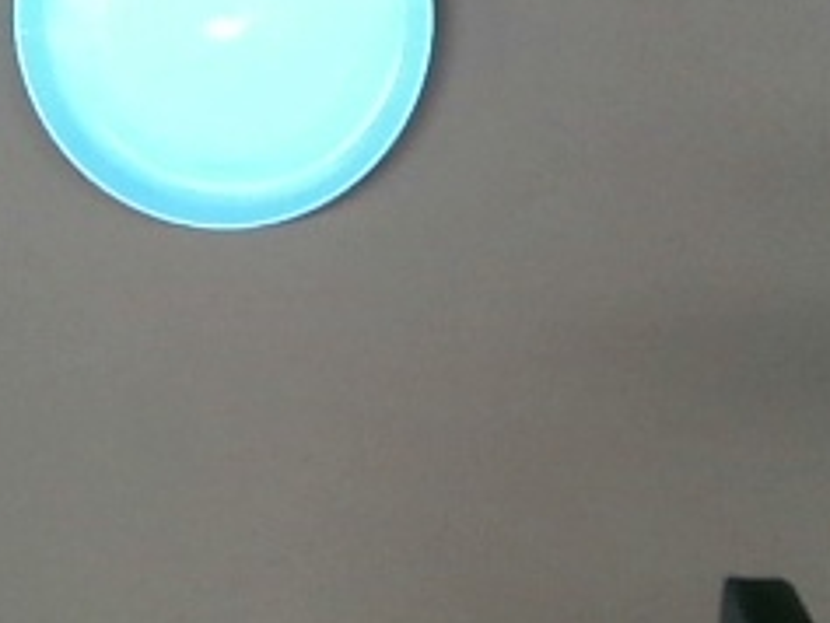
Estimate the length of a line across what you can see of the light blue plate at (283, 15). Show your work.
Physical size ~ 18.5 cm
Endpoints: (15, 15), (432, 15)
Size in the image = 432 - 15 = 417 px
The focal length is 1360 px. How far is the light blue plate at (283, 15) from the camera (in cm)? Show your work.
Depth = focal length * physical size / size in the image = 1360 * 18.5 / 417 = 60.3 cm
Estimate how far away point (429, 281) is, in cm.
61.7
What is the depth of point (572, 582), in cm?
62.6
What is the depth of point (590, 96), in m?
0.605
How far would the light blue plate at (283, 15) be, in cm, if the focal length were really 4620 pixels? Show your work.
Depth = focal length * physical size / size in the image = 4620 * 18.5 / 417 = 205.0 cm
